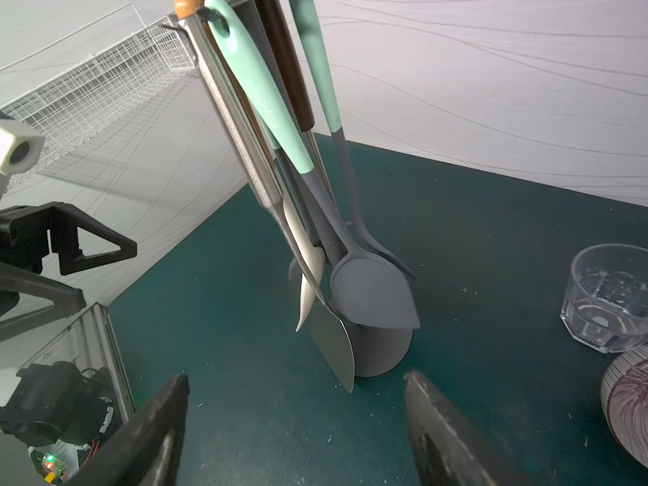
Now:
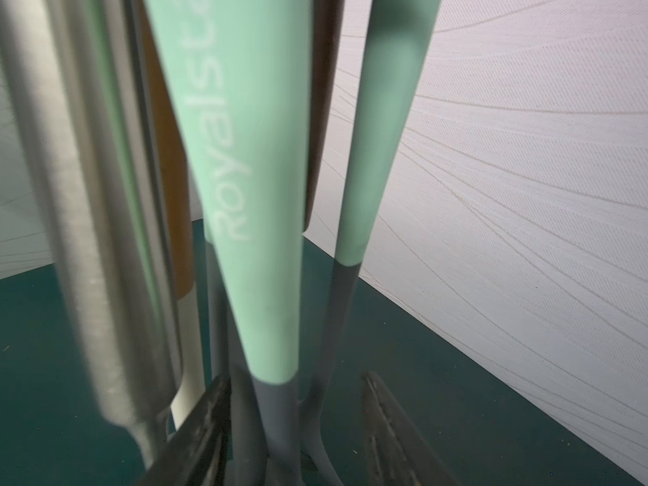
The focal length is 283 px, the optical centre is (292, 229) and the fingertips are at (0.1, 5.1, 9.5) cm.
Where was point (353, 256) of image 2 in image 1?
[332, 128]
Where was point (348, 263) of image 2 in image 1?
[332, 132]
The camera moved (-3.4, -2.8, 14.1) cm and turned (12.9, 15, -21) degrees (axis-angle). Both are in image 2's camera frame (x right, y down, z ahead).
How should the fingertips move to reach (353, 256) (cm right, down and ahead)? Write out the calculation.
Same point in image 1: (332, 128)
Lens distortion: small
With the camera's turn undone = (332, 128) rotated by (-12.9, -15, 21) degrees = (279, 202)
Disparity in x = 279 - 353 = -74 px
Pixels from centre = 279 - 292 = -13 px
Depth = (focal length * move right - pixels from centre * move ahead) / disparity = (283 * (-3.4) - (-13) * 14.1) / (-74) = (-962.2 - (-183.3)) / (-74) = -778.9 / (-74) = 10.5 cm
Right of the camera = (x - centre x) * depth / focal length = (353 - 292) * 10.5 / 283 = 2.3 cm
Down from the camera = (y - centre y) * depth / focal length = (256 - 229) * 10.5 / 283 = 1.0 cm
Offset = (right, down, depth) - fingertips = (2.3, 1.0, 10.5) - (0.1, 5.1, 9.5) = (2.2, -4.1, 1.0) cm
Would the fingertips close on that exact spot? no
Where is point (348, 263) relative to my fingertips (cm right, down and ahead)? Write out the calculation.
Same point in image 1: (332, 132)
Lens distortion: small
With the camera's turn undone = (332, 132) rotated by (-12.9, -15, 21) degrees = (278, 205)
Disparity in x = 278 - 348 = -70 px
Pixels from centre = 278 - 292 = -14 px
Depth = (focal length * move right - pixels from centre * move ahead) / disparity = (283 * (-3.4) - (-14) * 14.1) / (-70) = (-962.2 - (-197.4)) / (-70) = -764.8 / (-70) = 10.9 cm
Right of the camera = (x - centre x) * depth / focal length = (348 - 292) * 10.9 / 283 = 2.2 cm
Down from the camera = (y - centre y) * depth / focal length = (263 - 229) * 10.9 / 283 = 1.3 cm
Offset = (right, down, depth) - fingertips = (2.2, 1.3, 10.9) - (0.1, 5.1, 9.5) = (2.1, -3.8, 1.4) cm
Would the fingertips close on that exact spot? no
